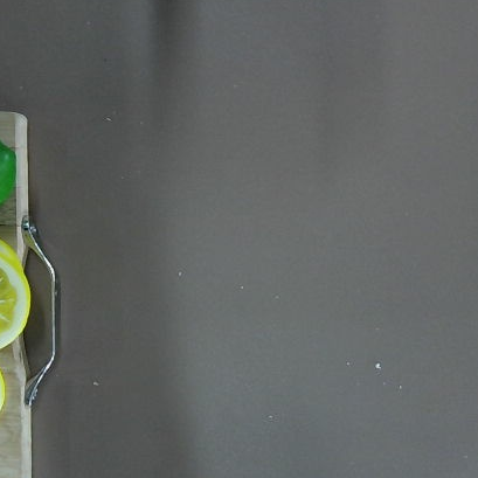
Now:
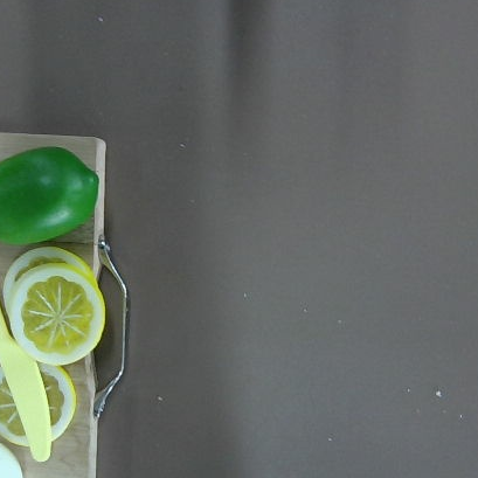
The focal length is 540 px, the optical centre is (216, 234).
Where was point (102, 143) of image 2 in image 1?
[22, 118]
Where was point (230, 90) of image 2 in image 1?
[157, 60]
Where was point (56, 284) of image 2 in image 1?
out of view
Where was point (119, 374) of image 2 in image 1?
[51, 360]
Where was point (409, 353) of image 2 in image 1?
[347, 327]
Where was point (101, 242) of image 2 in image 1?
[25, 223]
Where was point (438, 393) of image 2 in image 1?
[378, 365]
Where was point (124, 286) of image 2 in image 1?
[52, 269]
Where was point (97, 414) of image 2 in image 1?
[29, 402]
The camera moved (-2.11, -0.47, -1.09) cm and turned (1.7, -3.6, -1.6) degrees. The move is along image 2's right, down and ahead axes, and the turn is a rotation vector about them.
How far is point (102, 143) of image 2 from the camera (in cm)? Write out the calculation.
Same point in image 1: (22, 118)
Lens distortion: small
Corrected for the turn = (22, 118) rotated by (-1.7, 3.6, 1.6) degrees = (64, 132)
Parallax in x = 64 - 102 = -38 px
Pixels from centre = 64 - 216 = -152 px
Depth = (focal length * move right - pixels from centre * move ahead) / parallax = (540 * (-2.11) - (-152) * (-1.09)) / (-38) = (-1139.4 - 165.68) / (-38) = -1305.08 / (-38) = 34.3 cm
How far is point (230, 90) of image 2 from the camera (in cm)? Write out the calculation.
Same point in image 1: (157, 60)
Lens distortion: small
Corrected for the turn = (157, 60) rotated by (-1.7, 3.6, 1.6) degrees = (196, 77)
Parallax in x = 196 - 230 = -34 px
Pixels from centre = 196 - 216 = -20 px
Depth = (focal length * move right - pixels from centre * move ahead) / parallax = (540 * (-2.11) - (-20) * (-1.09)) / (-34) = (-1139.4 - 21.8) / (-34) = -1161.2 / (-34) = 34.2 cm
